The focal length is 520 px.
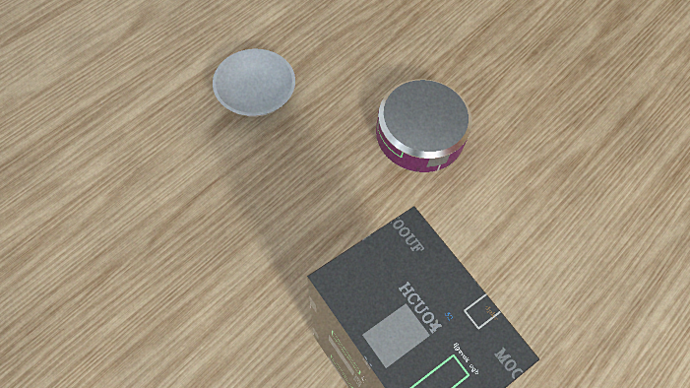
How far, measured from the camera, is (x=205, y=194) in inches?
18.33

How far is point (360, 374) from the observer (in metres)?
0.291

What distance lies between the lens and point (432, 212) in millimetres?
465

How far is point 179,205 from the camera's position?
460 millimetres

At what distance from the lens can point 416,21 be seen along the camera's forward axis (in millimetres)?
563

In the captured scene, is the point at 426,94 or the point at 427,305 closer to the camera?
the point at 427,305

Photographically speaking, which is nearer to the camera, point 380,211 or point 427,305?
point 427,305

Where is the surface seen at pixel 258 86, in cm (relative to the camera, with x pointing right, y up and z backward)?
(-8.5, 10.5, -51.4)

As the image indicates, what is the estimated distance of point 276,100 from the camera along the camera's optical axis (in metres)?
0.506

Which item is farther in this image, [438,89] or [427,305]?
[438,89]

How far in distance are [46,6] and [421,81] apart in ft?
1.309

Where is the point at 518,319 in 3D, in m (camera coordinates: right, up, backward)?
(0.144, -0.104, -0.425)

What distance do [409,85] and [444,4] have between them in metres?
0.150

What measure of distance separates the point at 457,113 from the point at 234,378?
294 millimetres

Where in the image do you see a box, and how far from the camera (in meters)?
(412, 333), 0.252 meters

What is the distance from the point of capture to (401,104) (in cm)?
47.2

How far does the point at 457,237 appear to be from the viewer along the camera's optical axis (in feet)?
1.494

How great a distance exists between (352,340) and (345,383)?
0.161m

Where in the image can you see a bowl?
(254, 82)

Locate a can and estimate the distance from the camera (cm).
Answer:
(422, 125), 46.4 cm
